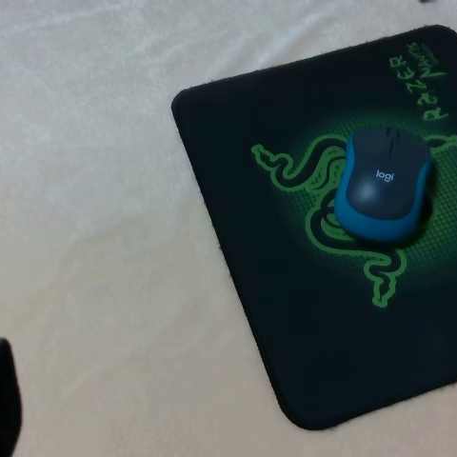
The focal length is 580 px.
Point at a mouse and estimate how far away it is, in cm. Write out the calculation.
Pixel: (383, 183)
Edge pixels: (342, 175), (423, 193)
Size in the image = √((423 − 342)² + (193 − 175)²) = 83 px
Real size ≈ 5.3 cm
Distance from the camera = focal length × real size / size in the image = 580 × 5.3 / 83 = 37.0 cm
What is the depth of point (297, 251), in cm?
38.5
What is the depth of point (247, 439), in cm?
32.9
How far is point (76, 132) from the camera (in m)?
0.445
